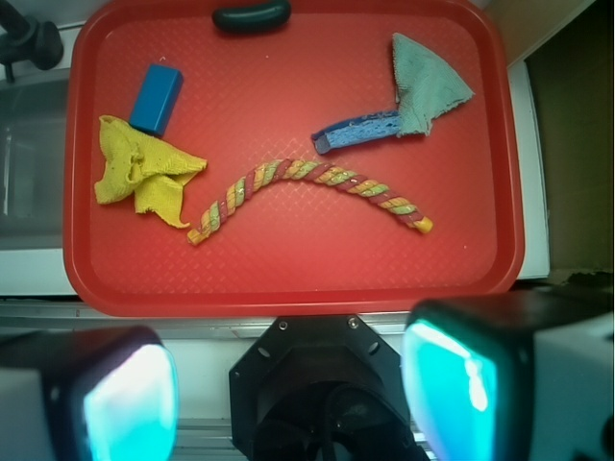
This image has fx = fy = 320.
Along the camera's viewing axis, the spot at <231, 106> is 11.3 inches out.
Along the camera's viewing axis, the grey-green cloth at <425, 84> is 10.7 inches out.
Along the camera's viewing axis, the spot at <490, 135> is 11.4 inches out.
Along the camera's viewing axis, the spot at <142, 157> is 10.1 inches out.
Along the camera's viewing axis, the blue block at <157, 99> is 10.8 inches out.
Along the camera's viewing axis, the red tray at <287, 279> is 10.9 inches out.
